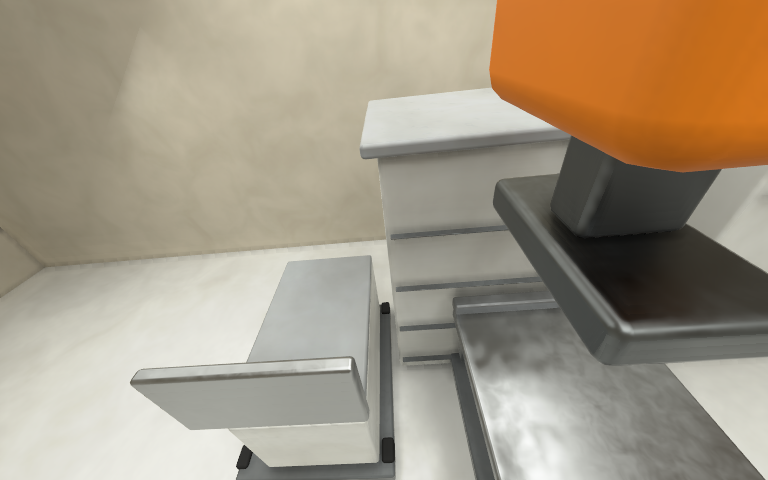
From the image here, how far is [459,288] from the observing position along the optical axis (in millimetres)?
1299

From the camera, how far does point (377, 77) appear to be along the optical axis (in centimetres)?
194.9

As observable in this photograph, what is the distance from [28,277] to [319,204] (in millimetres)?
3186

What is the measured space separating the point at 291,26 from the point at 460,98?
4.279 feet

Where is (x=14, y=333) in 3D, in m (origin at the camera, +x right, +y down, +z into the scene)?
(-3.034, 0.768, 2.251)

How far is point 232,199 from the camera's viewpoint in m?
2.516

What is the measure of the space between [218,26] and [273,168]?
3.169 ft

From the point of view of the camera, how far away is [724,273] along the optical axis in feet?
1.144

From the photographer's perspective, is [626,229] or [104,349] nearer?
[626,229]

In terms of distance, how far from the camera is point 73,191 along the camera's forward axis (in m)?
2.454

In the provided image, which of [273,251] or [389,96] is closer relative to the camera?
[389,96]

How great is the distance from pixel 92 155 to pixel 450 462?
11.097ft

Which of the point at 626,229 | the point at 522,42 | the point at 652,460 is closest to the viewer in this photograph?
the point at 522,42

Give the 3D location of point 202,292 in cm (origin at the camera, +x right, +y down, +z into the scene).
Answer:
(-160.9, 46.5, 243.0)

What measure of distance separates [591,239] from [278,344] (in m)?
1.228

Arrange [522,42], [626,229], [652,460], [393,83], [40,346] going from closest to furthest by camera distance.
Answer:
[522,42] → [626,229] → [652,460] → [393,83] → [40,346]

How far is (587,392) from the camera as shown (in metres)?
0.958

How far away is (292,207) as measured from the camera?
2.571 metres

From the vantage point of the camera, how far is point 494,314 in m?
1.251

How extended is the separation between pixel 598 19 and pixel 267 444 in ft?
4.900

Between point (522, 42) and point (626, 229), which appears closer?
point (522, 42)

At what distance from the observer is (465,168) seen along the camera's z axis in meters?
0.945

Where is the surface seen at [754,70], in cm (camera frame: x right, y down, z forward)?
(20.7, -9.5, 15.3)
